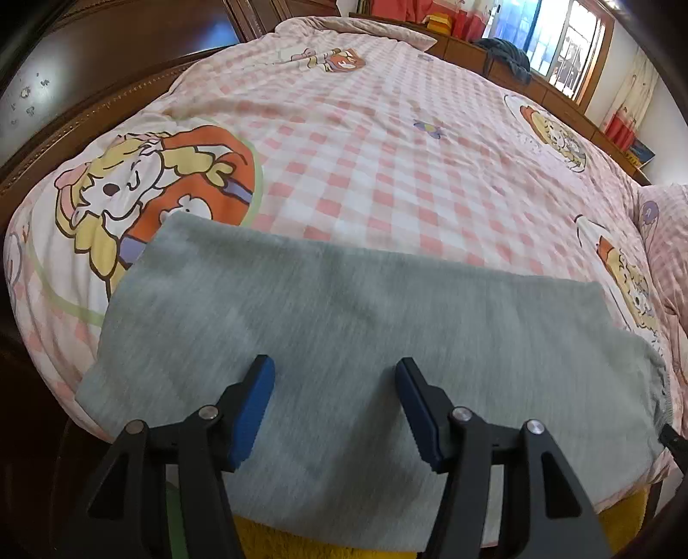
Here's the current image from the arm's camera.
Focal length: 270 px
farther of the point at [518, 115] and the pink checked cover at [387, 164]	point at [518, 115]
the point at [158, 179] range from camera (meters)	0.173
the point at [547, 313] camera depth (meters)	0.144
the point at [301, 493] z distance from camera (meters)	0.087
